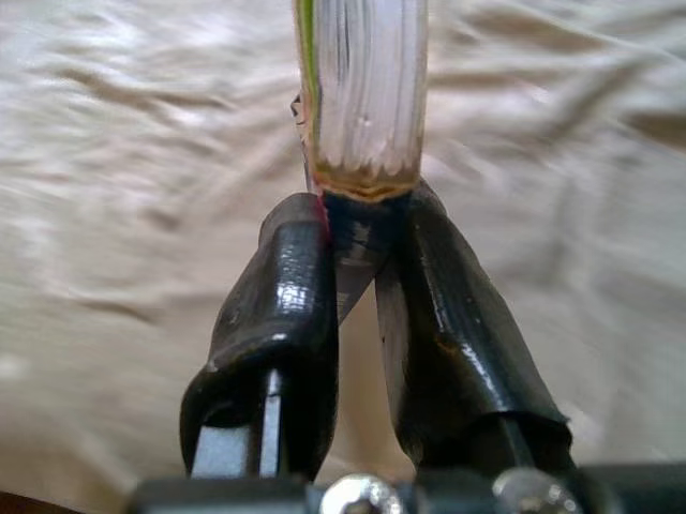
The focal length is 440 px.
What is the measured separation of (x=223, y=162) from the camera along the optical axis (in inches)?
13.15

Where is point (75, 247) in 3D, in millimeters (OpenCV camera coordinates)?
(-207, -5, 336)

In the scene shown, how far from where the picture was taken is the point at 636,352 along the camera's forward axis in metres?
0.211

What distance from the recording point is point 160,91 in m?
0.391

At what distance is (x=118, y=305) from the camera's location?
11.95 inches

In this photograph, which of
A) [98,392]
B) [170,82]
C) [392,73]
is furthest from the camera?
[170,82]

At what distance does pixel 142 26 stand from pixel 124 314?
320 mm

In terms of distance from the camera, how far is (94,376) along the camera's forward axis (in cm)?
28.7

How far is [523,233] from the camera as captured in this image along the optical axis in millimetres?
250

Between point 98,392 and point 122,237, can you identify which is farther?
point 122,237

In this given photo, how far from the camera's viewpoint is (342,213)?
0.068 m

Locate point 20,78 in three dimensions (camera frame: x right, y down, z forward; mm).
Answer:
(-337, -187, 455)

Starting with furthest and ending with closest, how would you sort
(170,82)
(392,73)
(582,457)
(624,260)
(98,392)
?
(170,82)
(98,392)
(624,260)
(582,457)
(392,73)

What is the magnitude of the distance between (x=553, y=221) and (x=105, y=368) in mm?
301

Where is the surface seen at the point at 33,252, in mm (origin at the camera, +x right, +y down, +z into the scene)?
(-246, -2, 345)

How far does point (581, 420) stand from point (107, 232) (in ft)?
1.111

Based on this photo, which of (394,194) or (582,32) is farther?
(582,32)

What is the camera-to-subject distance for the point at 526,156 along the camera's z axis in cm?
27.0

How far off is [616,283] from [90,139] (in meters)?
0.424

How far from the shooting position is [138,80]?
0.406 meters

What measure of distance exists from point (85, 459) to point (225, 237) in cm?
16.9

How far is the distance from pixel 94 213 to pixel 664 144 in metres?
0.404

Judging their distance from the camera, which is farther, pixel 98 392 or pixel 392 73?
pixel 98 392
